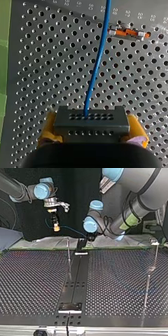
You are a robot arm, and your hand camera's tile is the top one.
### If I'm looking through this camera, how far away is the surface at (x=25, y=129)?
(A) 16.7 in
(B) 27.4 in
A

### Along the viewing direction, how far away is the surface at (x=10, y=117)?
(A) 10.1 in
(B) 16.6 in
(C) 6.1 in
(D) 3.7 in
B

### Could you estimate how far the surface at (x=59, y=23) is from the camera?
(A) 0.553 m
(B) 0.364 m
B

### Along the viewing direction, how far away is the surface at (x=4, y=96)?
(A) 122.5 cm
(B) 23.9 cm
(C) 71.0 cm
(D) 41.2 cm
D

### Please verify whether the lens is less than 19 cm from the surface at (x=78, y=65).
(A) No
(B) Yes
A

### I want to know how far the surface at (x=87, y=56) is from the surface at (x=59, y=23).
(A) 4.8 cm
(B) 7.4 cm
B

